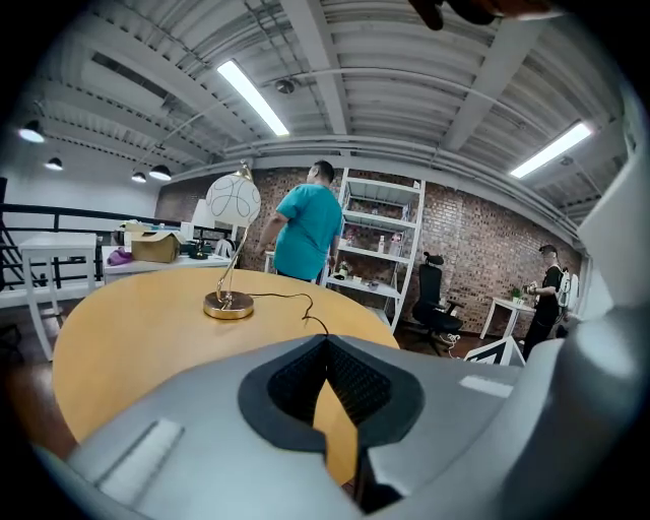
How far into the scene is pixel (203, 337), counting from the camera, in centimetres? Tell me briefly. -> Close to 26 centimeters.
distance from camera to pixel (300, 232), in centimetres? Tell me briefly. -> 109 centimeters or so.
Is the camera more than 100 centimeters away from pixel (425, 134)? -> Yes
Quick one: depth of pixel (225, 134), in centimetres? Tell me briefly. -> About 239 centimeters.
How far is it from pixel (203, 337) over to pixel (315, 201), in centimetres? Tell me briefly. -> Straight line: 99 centimeters.
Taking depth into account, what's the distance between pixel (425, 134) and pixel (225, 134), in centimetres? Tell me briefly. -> About 378 centimeters, straight-line.
